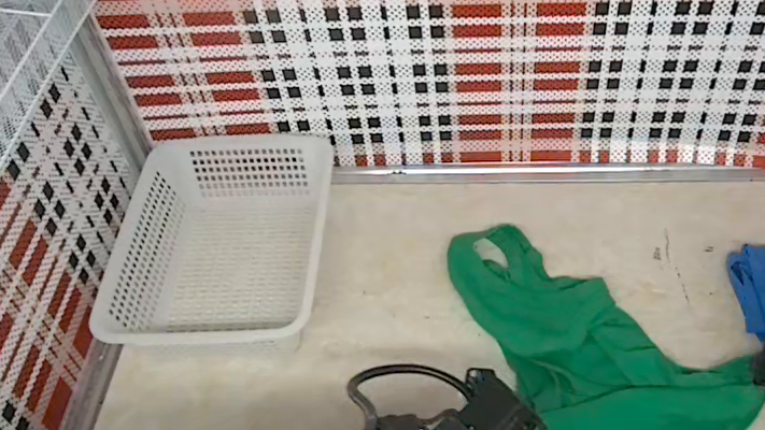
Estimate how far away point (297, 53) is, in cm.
111.9
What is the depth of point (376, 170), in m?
1.296
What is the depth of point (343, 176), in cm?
128.5
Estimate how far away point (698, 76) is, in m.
1.165
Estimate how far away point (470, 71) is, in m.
1.154
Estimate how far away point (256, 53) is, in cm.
111.3
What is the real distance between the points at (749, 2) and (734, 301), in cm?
40.5
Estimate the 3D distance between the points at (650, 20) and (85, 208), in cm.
82.2
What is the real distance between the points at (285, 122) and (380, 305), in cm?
35.0
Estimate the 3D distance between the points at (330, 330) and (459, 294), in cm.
18.0
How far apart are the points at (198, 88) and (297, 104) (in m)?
0.142
